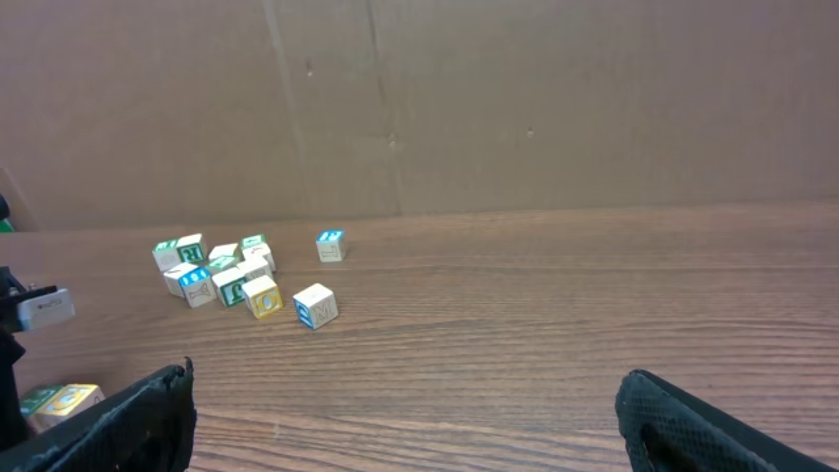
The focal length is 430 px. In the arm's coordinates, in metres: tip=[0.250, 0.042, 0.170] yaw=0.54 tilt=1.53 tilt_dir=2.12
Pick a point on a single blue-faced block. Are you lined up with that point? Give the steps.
Single blue-faced block: at (316, 304)
Going straight down, the gripper lands: below the picture
Gap right in the picture ≈ -0.119 m
Gap up in the picture ≈ 0.268 m
Picture right, in the arm's axes = (cos(yaw), sin(yaw)) = (cos(0.54), sin(0.54)) = (0.858, 0.514)
Picture up, in the arm's axes = (-sin(yaw), cos(yaw)) = (-0.514, 0.858)
Move = gap right * picture right + gap up * picture up = -0.119 * (0.858, 0.514) + 0.268 * (-0.514, 0.858) = (-0.240, 0.169) m
Goal = tip + move = (0.250, 0.042) + (-0.240, 0.169) = (0.010, 0.211) m
Distance to move = sqrt((-0.240)^2 + 0.169^2) = 0.294 m
Lined up (within 0.02 m)? 0.294 >= 0.02, so no
